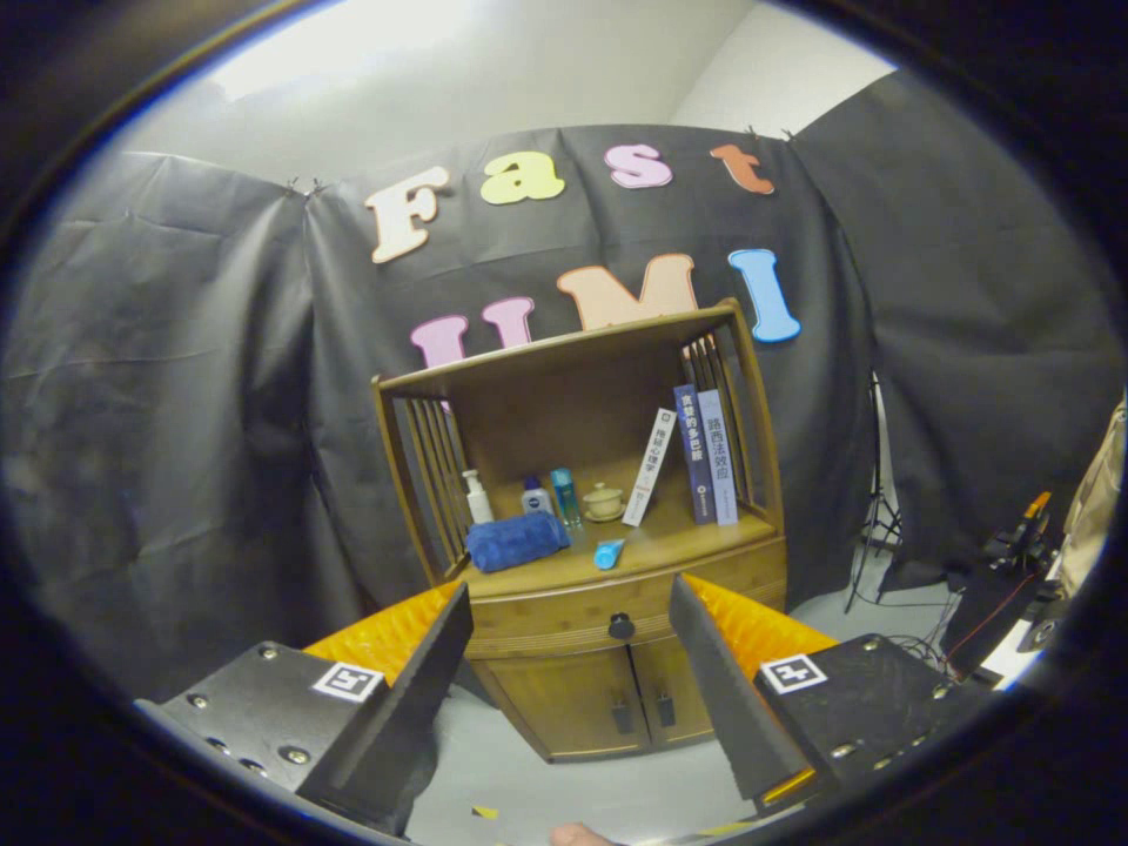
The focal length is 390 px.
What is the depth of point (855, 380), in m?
0.901
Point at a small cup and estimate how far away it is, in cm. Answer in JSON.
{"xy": [604, 502], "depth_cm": 76.9}
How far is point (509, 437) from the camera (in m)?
0.853
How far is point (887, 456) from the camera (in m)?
0.991
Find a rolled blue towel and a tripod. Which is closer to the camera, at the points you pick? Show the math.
Rolled blue towel: at (515, 541), depth ≈ 63.0 cm
Tripod: at (875, 517), depth ≈ 103.6 cm
Depths: 63.0 < 103.6
Closer: rolled blue towel
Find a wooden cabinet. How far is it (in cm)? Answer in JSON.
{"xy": [582, 552], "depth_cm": 63.8}
